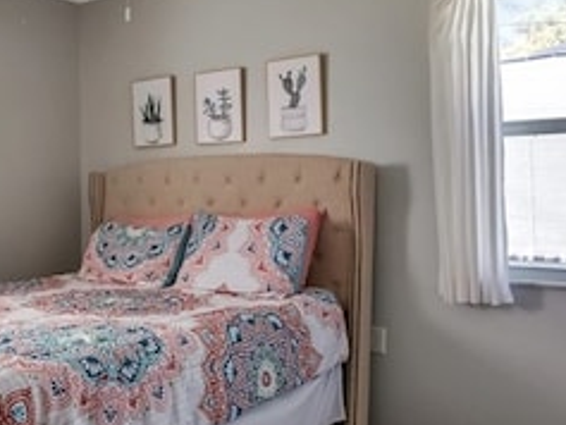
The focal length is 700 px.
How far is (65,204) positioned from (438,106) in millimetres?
2333

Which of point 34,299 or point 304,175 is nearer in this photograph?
point 34,299

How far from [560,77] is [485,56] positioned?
0.31 metres

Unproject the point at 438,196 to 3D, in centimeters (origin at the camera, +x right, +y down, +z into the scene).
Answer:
(65, -7, 339)

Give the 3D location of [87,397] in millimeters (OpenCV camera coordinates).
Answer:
(-549, 522, 1894)

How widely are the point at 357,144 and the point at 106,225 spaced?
4.73 ft

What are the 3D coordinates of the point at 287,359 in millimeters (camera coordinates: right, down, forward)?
(-1, 595, 2927)

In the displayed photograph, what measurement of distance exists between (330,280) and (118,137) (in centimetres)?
167

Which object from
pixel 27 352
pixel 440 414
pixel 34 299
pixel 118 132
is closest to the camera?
pixel 27 352

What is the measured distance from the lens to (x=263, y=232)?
3438 millimetres

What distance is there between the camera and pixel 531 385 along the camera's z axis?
333 centimetres

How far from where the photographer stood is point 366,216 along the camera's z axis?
11.6ft

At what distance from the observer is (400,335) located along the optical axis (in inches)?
142

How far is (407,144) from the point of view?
3555 millimetres

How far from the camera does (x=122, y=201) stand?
4.23 m

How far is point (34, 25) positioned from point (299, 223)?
212 centimetres

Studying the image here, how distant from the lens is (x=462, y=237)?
3313 mm

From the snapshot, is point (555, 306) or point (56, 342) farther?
point (555, 306)

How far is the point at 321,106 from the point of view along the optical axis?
3.72 metres

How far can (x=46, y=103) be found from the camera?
420 centimetres

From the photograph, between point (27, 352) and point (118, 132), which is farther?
point (118, 132)

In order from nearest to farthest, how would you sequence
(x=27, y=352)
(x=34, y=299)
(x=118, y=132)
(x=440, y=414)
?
(x=27, y=352) < (x=34, y=299) < (x=440, y=414) < (x=118, y=132)

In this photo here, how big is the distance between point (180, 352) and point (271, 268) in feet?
3.40
